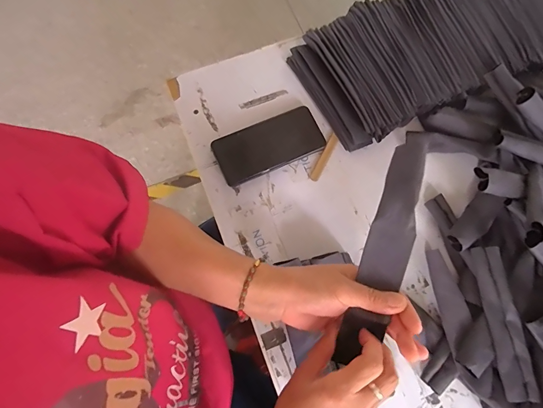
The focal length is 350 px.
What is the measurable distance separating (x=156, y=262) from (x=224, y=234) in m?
0.164

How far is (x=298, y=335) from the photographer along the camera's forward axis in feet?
1.565

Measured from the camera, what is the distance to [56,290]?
0.227m

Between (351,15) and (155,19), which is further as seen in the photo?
(155,19)

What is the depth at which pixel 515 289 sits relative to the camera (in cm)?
47.3

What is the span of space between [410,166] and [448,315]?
23.7cm

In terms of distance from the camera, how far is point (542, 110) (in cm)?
47.7

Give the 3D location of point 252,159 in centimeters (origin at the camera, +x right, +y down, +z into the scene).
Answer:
(-2.9, -6.9, 53.5)

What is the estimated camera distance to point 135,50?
4.713 ft

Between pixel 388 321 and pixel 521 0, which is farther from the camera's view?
pixel 521 0

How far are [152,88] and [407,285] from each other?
1287 millimetres

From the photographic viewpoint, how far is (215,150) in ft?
1.752

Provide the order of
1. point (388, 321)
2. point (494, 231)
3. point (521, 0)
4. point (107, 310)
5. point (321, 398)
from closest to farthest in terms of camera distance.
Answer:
point (107, 310)
point (321, 398)
point (388, 321)
point (494, 231)
point (521, 0)

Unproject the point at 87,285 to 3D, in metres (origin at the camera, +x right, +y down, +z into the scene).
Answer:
(-0.133, 0.058, 0.252)

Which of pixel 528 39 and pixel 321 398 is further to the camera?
pixel 528 39

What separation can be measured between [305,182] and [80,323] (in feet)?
1.209

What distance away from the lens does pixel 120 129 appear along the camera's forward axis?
138.6 centimetres

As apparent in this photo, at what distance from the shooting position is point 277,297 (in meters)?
0.345

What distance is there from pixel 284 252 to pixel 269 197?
8.5 centimetres

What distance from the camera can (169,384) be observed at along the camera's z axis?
342 millimetres

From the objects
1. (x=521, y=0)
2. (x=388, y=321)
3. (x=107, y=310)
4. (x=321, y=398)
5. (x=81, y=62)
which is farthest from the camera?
(x=81, y=62)

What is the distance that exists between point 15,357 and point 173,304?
16.8 cm

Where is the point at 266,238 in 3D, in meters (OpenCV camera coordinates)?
(-0.007, 0.051, 0.517)
